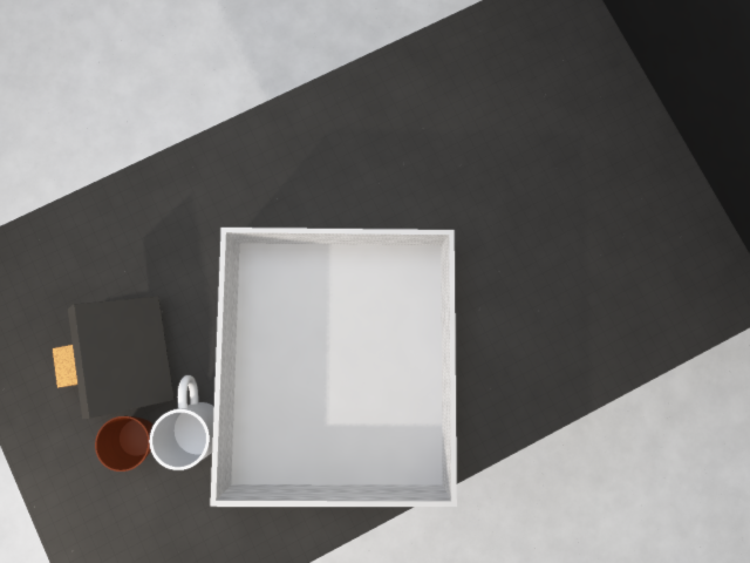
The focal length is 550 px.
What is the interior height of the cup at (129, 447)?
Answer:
4.3 centimetres
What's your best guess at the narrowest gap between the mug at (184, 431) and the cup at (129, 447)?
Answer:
1.1 centimetres
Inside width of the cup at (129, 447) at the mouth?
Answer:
6.0 centimetres
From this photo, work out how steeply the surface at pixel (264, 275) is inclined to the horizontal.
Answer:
0 deg
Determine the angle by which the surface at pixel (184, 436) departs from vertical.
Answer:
90 deg
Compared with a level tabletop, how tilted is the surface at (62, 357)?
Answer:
0 deg
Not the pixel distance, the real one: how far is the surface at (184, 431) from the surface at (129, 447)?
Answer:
7.0 centimetres
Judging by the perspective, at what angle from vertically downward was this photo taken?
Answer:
6 deg
